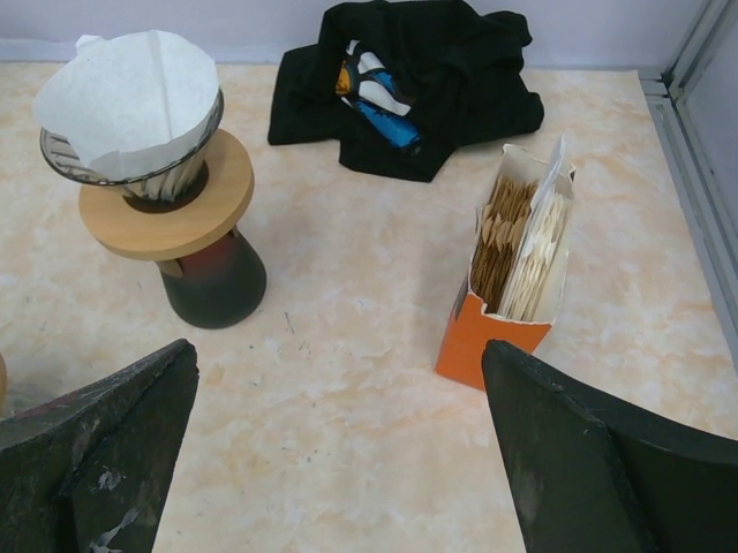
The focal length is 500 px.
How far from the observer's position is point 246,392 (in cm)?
40.8

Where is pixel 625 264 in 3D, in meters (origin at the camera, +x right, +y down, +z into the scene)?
(0.238, -0.011, 0.468)

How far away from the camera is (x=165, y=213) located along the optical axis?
32.5cm

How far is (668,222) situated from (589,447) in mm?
487

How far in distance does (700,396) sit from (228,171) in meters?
0.403

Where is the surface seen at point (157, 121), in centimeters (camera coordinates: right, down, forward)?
(-14.3, -10.4, 33.1)

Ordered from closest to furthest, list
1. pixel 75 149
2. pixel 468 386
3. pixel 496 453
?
pixel 75 149 → pixel 496 453 → pixel 468 386

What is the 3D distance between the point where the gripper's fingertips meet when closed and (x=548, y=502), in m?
0.069

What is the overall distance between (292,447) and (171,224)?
0.191 meters

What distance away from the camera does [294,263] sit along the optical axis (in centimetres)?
47.7

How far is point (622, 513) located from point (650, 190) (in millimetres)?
520

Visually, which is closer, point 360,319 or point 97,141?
point 97,141

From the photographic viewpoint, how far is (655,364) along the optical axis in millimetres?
414

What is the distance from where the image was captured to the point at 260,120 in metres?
0.588

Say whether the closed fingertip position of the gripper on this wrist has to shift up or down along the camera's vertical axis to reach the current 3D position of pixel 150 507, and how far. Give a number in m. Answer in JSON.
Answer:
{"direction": "down", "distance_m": 0.031}

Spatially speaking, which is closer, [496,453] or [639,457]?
[639,457]

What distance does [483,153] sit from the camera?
0.549 meters

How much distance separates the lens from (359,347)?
0.428m

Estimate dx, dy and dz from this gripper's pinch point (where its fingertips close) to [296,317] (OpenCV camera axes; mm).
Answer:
(-57, 15, 296)

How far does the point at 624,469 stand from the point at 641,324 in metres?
0.409

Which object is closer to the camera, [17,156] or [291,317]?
[291,317]

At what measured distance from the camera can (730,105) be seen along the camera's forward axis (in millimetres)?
560

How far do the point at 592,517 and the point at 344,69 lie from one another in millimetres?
522

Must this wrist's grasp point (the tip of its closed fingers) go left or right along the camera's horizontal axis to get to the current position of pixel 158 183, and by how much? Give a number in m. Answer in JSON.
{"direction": "left", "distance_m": 0.116}

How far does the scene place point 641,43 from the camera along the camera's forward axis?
0.625 m

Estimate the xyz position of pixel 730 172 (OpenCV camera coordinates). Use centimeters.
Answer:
(39.7, -11.5, 55.4)

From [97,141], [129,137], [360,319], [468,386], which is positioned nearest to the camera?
[97,141]
